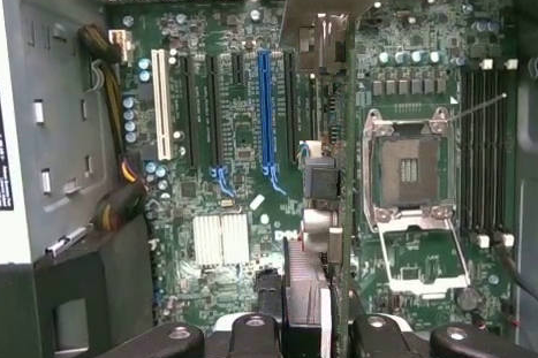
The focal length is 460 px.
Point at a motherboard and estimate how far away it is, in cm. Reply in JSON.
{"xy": [233, 121], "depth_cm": 36.7}
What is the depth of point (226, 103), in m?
0.365
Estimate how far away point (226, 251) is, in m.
0.372
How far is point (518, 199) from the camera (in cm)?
37.7
